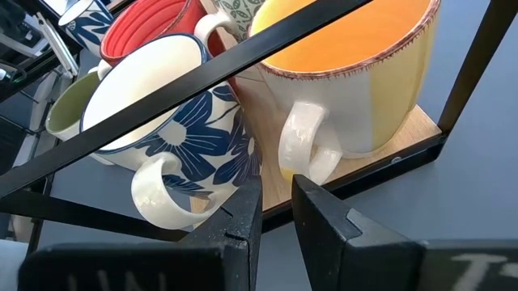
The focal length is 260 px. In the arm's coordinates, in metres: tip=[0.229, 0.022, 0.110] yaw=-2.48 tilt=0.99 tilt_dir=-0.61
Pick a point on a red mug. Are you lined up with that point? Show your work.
Red mug: at (154, 18)
Spot straight below the gripper: (341, 252)
Gap right in the image ~ -0.111 m
Gap up in the image ~ 0.179 m
Image right, in the arm's axes = (cos(yaw), sin(yaw)) = (cos(-2.48), sin(-2.48)) = (-0.789, -0.614)
Image up, in the arm's axes = (-sin(yaw), cos(yaw)) = (0.614, -0.789)
Move = gap right * image right + gap up * image up = -0.111 * (-0.789, -0.614) + 0.179 * (0.614, -0.789) = (0.197, -0.073) m
New position = tip + move = (0.229, 0.022) + (0.197, -0.073) = (0.426, -0.051) m
Distance to move = sqrt(0.197**2 + (-0.073)**2) = 0.210 m
Lined up (within 0.02 m)? 0.210 >= 0.02, so no
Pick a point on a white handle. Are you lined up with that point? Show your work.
White handle: at (308, 113)
Spot straight below the gripper: (341, 252)
Gap right in the image ~ 0.010 m (measured parallel to the ground, though from here the point appears left of the landing spot)
Gap up in the image ~ 0.052 m
Image right, in the arm's axes = (cos(yaw), sin(yaw)) = (cos(-2.48), sin(-2.48)) = (-0.789, -0.614)
Image up, in the arm's axes = (-sin(yaw), cos(yaw)) = (0.614, -0.789)
Move = gap right * image right + gap up * image up = 0.010 * (-0.789, -0.614) + 0.052 * (0.614, -0.789) = (0.024, -0.047) m
New position = tip + move = (0.229, 0.022) + (0.024, -0.047) = (0.253, -0.025) m
Distance to move = sqrt(0.024**2 + (-0.047)**2) = 0.053 m
Lined up (within 0.02 m)? 0.053 >= 0.02, so no
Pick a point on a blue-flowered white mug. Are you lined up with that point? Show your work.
Blue-flowered white mug: at (191, 153)
Spot straight below the gripper: (341, 252)
Gap right in the image ~ -0.055 m
Gap up in the image ~ 0.033 m
Image right, in the arm's axes = (cos(yaw), sin(yaw)) = (cos(-2.48), sin(-2.48)) = (-0.789, -0.614)
Image up, in the arm's axes = (-sin(yaw), cos(yaw)) = (0.614, -0.789)
Move = gap right * image right + gap up * image up = -0.055 * (-0.789, -0.614) + 0.033 * (0.614, -0.789) = (0.064, 0.008) m
New position = tip + move = (0.229, 0.022) + (0.064, 0.008) = (0.293, 0.030) m
Distance to move = sqrt(0.064**2 + 0.008**2) = 0.064 m
Lined up (within 0.02 m)? 0.064 >= 0.02, so no
